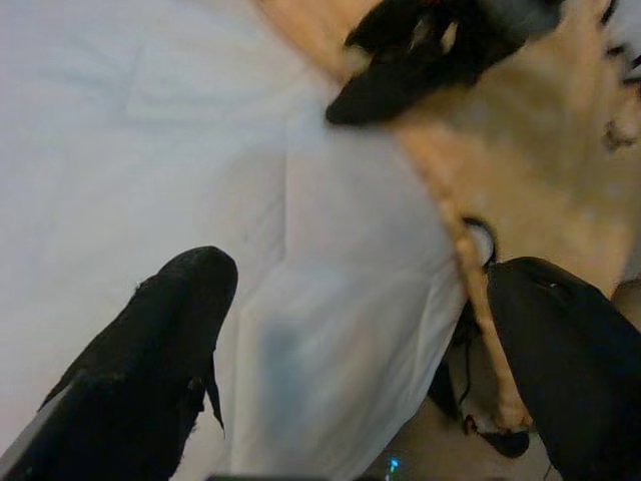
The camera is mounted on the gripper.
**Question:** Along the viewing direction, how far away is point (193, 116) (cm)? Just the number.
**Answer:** 20.9

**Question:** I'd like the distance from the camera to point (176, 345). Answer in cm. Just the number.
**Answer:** 6.9

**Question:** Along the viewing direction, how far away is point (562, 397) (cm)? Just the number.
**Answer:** 7.1

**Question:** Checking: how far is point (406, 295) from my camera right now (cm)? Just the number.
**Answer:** 19.9

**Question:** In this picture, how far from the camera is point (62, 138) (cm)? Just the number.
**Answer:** 20.5

